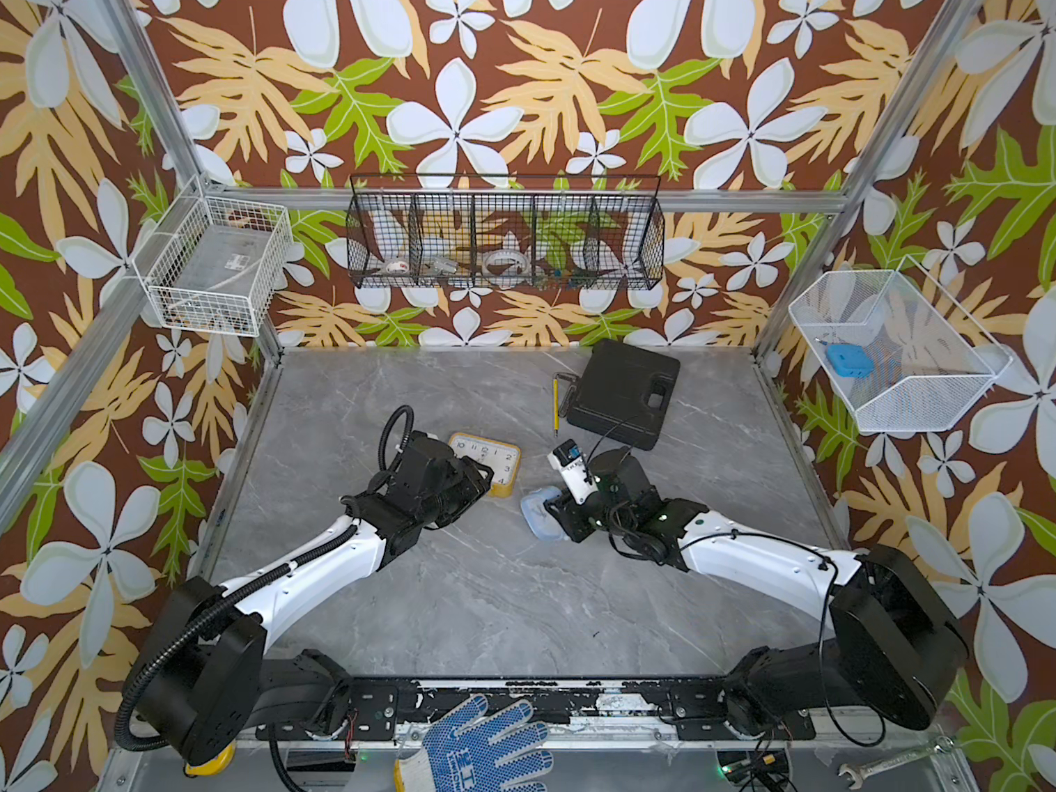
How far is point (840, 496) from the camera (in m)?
0.994
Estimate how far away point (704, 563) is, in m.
0.592
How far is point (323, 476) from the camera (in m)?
1.015
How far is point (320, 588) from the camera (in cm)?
51.5
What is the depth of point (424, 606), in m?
0.858
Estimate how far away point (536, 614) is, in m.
0.854
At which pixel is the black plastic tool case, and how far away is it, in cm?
(622, 393), 106.9 cm
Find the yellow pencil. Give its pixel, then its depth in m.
(556, 389), 1.150 m
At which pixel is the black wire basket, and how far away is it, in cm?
(416, 230), 98.1 cm
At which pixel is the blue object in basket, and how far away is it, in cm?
(847, 359), 84.9 cm
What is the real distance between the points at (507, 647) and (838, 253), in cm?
97.2
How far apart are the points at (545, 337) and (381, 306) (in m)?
0.396
